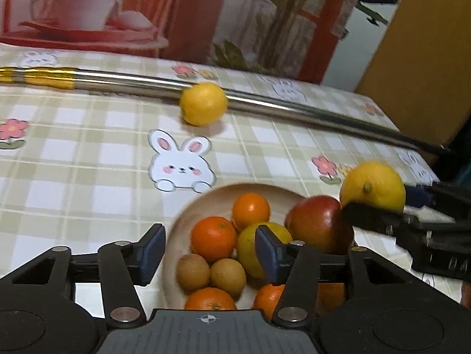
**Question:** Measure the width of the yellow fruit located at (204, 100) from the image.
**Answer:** about 60 millimeters

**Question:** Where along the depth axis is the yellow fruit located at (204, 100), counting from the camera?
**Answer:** about 338 millimeters

